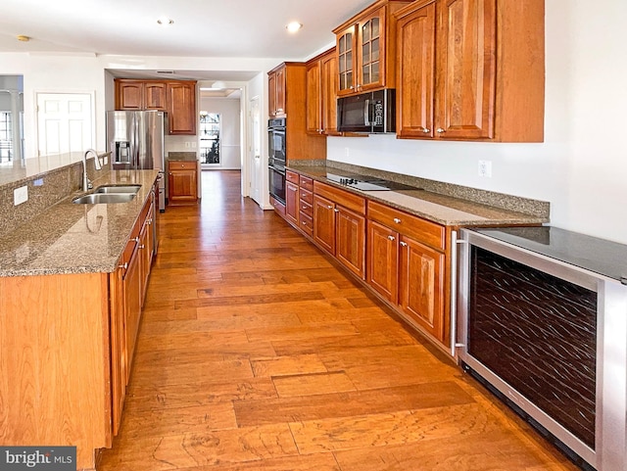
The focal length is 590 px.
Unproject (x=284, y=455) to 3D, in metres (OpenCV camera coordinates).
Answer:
(-0.11, 0.87, 2.32)

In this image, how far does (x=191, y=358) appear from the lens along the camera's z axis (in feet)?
10.9

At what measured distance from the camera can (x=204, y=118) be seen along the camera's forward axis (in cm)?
1864

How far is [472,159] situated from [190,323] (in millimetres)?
2193

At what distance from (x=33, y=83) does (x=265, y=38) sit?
148 inches

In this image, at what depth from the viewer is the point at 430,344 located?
3564 millimetres

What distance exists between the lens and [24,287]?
2.05 metres

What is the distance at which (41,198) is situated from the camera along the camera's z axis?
342 centimetres

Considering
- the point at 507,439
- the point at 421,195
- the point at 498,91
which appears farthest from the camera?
the point at 421,195

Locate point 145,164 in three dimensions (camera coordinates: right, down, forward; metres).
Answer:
(-2.70, -1.13, 9.44)

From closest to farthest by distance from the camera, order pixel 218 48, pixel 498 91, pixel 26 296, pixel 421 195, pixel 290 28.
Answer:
pixel 26 296, pixel 498 91, pixel 421 195, pixel 290 28, pixel 218 48

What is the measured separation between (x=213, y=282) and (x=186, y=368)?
6.10 feet

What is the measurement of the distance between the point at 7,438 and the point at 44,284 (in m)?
0.59

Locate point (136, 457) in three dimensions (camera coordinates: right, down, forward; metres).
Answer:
(-0.69, 0.87, 2.29)

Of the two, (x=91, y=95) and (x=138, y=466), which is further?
(x=91, y=95)

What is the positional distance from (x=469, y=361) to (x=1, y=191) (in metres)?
2.39

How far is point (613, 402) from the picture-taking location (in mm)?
1977

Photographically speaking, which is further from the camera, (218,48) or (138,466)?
(218,48)

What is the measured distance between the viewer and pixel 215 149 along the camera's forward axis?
61.9 feet

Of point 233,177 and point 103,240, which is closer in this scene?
point 103,240

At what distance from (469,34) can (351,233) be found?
6.80 feet

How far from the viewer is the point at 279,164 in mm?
8367

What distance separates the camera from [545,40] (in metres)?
3.15
